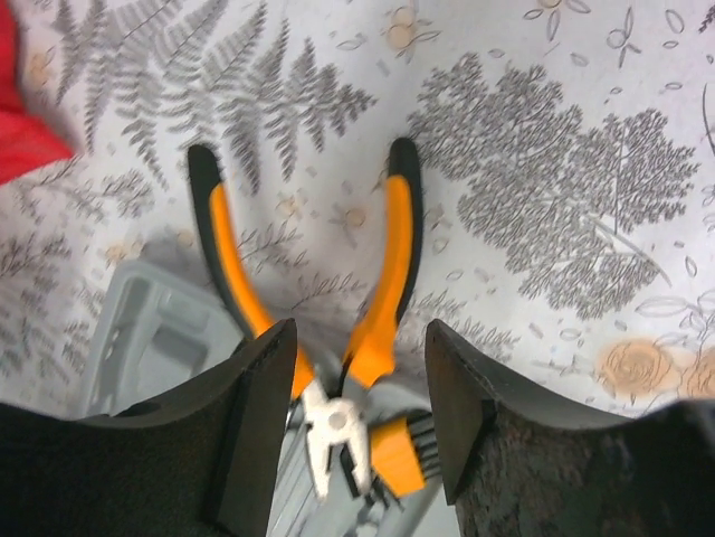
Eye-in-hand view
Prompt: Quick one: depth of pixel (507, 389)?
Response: 8.4 cm.

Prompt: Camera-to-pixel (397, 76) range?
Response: 18.7 cm.

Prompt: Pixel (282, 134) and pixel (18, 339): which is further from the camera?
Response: Pixel (18, 339).

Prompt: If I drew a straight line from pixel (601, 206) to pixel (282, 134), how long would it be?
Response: 14.4 cm.

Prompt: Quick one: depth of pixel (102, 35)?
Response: 20.3 cm.

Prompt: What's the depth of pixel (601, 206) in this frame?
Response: 18.6 cm.

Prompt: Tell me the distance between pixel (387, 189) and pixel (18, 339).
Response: 23.2 cm.

